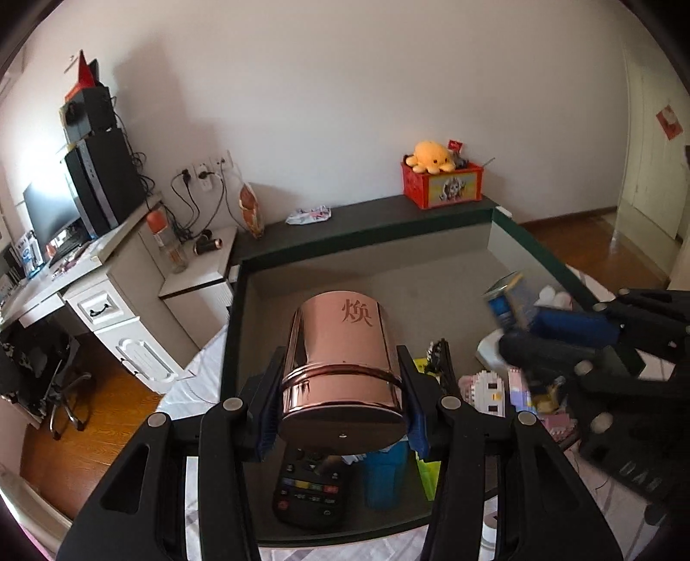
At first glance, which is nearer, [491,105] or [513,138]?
[491,105]

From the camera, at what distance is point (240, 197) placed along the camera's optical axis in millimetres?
944

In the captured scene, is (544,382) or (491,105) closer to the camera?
(544,382)

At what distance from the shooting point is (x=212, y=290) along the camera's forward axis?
86.4 centimetres

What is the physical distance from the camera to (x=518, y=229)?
21.8 centimetres

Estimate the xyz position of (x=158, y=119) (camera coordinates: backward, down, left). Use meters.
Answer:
(-0.752, -0.683, 0.751)

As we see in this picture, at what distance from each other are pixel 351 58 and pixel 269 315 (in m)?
1.085

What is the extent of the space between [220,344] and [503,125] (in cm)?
156.2

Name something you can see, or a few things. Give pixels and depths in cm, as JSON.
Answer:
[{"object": "blue cup", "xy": [384, 475], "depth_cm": 12.0}, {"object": "black remote", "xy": [308, 488], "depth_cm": 12.1}, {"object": "rose-gold metal tin", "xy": [341, 367], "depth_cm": 7.7}, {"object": "white desk", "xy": [125, 268], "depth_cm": 66.4}, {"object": "shallow grey tray", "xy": [431, 263], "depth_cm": 27.4}, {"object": "yellow plush", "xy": [431, 156], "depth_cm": 92.0}]

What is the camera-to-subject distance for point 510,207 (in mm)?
1362

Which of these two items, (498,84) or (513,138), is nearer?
(498,84)

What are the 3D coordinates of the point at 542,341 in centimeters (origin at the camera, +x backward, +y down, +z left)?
(-8.7, 2.4, -8.7)

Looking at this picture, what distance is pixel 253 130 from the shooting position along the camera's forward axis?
90.2cm

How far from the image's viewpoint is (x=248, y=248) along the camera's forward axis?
3.338ft

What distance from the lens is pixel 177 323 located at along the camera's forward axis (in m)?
0.927

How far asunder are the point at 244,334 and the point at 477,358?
0.182 meters

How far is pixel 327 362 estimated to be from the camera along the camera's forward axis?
0.078 m

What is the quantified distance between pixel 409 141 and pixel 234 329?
1.163 metres
